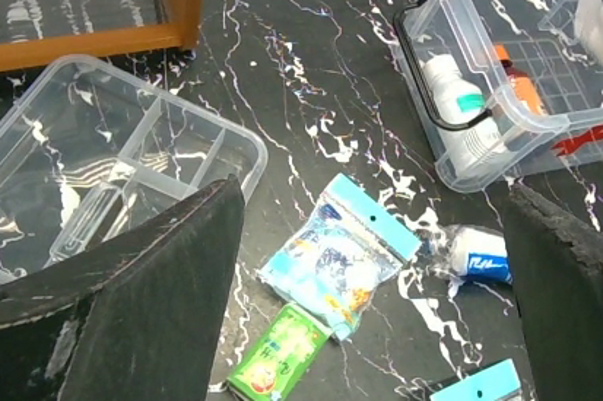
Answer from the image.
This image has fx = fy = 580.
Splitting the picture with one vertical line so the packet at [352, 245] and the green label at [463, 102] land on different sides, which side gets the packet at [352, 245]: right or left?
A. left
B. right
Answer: A
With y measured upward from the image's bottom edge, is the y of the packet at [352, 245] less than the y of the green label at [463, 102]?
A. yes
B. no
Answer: A
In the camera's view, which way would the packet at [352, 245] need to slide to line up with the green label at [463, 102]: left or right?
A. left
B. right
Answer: B
